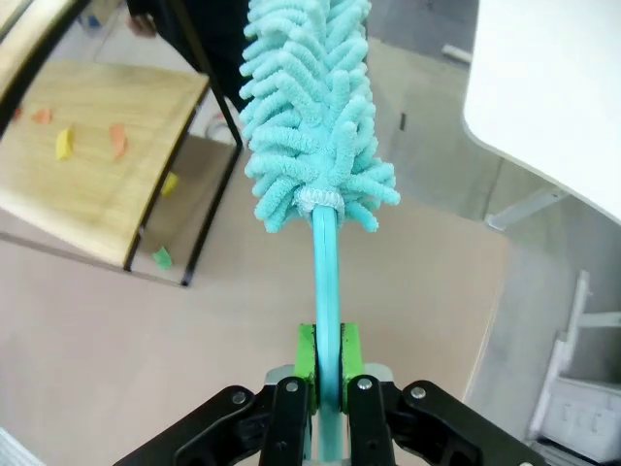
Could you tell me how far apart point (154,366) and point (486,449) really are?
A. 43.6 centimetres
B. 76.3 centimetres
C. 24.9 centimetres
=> A
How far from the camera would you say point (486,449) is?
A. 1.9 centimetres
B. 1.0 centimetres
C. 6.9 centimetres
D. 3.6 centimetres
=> C
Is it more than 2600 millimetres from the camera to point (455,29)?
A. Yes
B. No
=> B
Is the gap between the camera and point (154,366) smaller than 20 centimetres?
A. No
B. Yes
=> A
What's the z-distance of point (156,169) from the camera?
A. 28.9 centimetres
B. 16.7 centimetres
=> A
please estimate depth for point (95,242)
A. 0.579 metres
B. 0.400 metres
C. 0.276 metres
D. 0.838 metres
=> C
